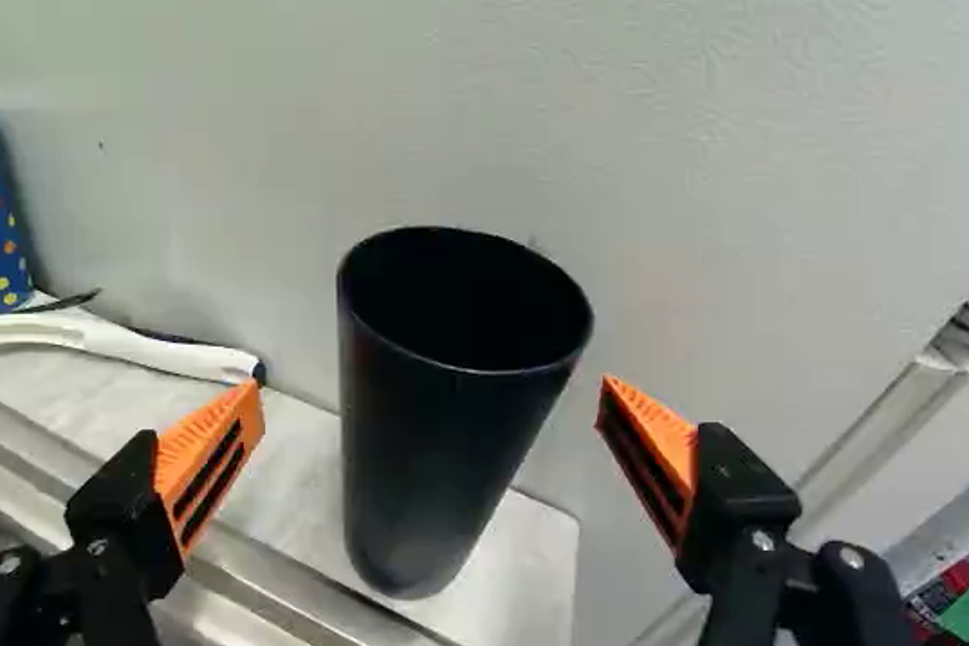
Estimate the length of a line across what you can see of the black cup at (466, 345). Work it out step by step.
Real size ≈ 13.6 cm
Opposite edges: (462, 229), (473, 543)
Apparent size = √((473 − 462)² + (543 − 229)²) = 314 px
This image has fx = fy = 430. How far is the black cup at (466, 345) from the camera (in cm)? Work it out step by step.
Distance = focal length × real size / apparent size = 430 × 13.6 / 314 = 18.6 cm
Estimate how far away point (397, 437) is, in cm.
13.8
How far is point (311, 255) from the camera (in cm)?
24.9
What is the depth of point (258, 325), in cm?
29.3
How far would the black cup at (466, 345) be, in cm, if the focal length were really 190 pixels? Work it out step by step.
Distance = focal length × real size / apparent size = 190 × 13.6 / 314 = 8.2 cm
